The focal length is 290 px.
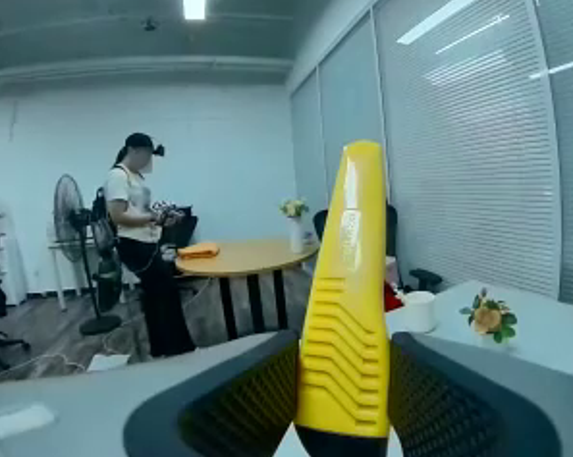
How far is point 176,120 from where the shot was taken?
3.522m

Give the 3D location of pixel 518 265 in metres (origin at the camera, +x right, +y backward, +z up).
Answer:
(0.896, -0.923, -0.171)

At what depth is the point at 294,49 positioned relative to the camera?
10.314 ft

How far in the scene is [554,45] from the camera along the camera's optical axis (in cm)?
59.3

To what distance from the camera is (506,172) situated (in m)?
0.913

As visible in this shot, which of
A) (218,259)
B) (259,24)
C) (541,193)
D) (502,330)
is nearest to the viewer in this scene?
(502,330)

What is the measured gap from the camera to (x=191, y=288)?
3.547 meters

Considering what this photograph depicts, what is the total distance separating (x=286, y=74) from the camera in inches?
141.34

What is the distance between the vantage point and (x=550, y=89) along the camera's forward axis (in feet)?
2.144

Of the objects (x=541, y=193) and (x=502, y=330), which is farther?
(x=541, y=193)

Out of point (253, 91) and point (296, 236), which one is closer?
point (296, 236)

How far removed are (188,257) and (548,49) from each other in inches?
84.80

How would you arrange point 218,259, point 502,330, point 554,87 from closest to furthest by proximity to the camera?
point 502,330, point 554,87, point 218,259

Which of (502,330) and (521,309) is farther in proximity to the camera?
(521,309)

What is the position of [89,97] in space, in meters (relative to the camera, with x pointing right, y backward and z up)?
(-2.517, -3.221, 1.526)

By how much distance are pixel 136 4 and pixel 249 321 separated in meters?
3.902

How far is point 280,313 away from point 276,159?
2148mm

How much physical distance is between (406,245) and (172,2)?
12.732 feet

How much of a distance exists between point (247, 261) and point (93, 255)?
282.0cm

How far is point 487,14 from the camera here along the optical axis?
2.657ft

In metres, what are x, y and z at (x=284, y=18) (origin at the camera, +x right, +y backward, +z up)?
(-0.113, -2.735, 2.268)

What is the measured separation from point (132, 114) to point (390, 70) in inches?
125.44

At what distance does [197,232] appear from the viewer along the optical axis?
12.062 ft
